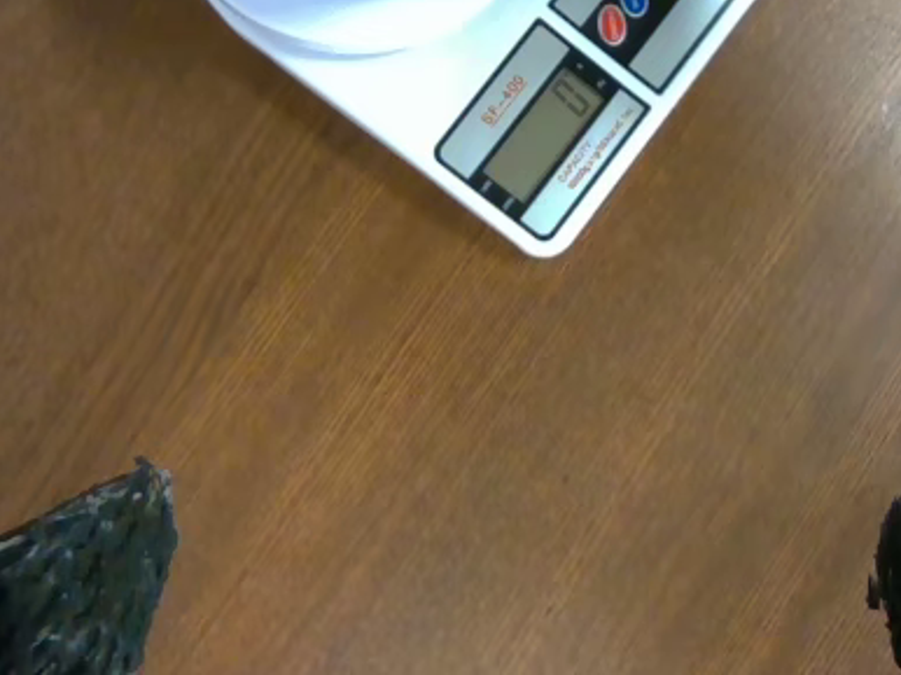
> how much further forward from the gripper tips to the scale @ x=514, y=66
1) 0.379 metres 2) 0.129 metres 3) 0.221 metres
3
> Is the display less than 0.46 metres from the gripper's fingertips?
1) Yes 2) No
1
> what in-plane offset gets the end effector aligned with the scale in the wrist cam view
left 0.009 metres / up 0.010 metres
